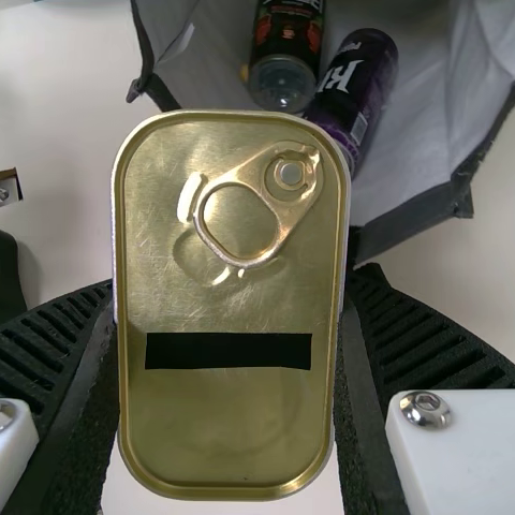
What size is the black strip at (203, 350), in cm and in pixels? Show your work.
Real size: about 3.9 cm
Edges: (146, 350), (310, 351)
Apparent size = sqrt((310 - 146)^2 + (351 - 350)^2) = 164 px
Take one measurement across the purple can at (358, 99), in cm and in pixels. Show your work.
Real size: about 5.7 cm
Edges: (320, 83), (381, 110)
Apparent size = sqrt((381 - 320)^2 + (110 - 83)^2) = 67 px
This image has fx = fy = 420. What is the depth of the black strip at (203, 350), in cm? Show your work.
Distance = focal length * real size / apparent size = 420 * 3.9 / 164 = 10.0 cm
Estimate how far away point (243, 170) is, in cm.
9.7
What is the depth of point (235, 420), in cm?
10.2
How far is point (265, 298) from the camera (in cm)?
10.0
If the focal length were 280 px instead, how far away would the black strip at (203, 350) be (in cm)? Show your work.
Distance = focal length * real size / apparent size = 280 * 3.9 / 164 = 6.7 cm
